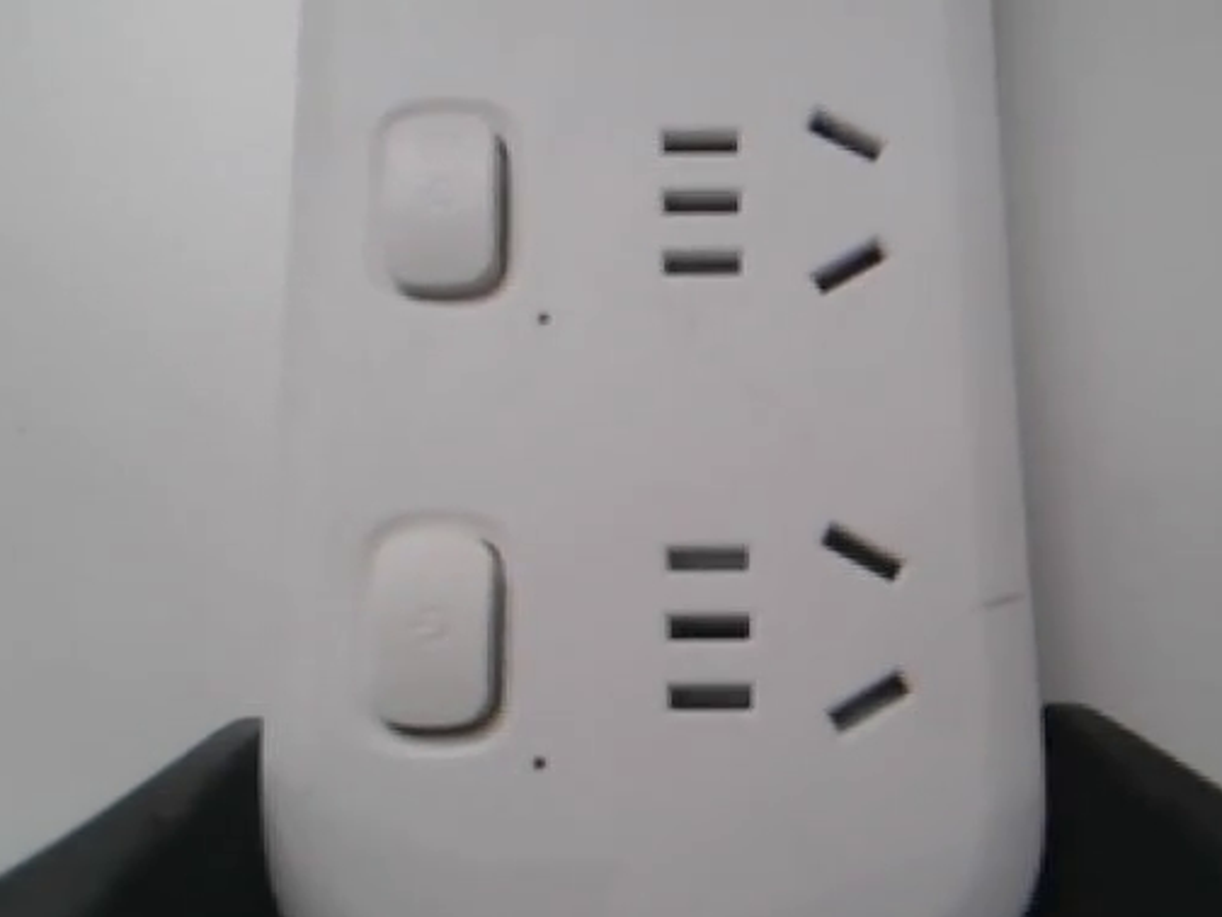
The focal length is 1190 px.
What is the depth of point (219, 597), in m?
0.138
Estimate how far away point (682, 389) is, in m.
0.114
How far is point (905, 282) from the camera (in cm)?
11.7
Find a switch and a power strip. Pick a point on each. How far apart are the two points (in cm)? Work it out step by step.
Switch: at (444, 158), depth ≈ 12.1 cm
Power strip: at (655, 714), depth ≈ 10.6 cm
Difference in the image plane ≈ 5.8 cm
Depth difference = 12.1 − 10.6 = 1.5 cm
Total distance = √(difference in the image plane² + depth difference²) = √(5.8² + 1.5²) = 6.0 cm
